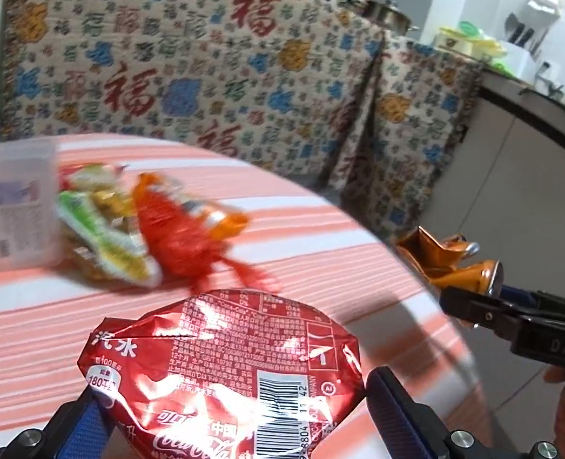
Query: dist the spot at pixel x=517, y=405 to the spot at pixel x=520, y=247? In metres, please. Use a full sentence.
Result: In the real scene, the spot at pixel x=517, y=405 and the spot at pixel x=520, y=247 are separated by 0.403 m, point to point.
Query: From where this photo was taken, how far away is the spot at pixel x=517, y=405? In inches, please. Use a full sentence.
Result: The range from the camera to the spot at pixel x=517, y=405 is 24.2 in.
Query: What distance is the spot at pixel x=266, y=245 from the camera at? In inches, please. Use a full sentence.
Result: The spot at pixel x=266, y=245 has a depth from the camera of 12.2 in.
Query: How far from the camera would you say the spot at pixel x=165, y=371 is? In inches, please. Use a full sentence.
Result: Seen from the camera, the spot at pixel x=165, y=371 lies at a depth of 3.4 in.
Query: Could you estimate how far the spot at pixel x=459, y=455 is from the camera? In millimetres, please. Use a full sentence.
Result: Seen from the camera, the spot at pixel x=459, y=455 lies at a depth of 59 mm.
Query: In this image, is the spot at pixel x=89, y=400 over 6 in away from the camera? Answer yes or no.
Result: no
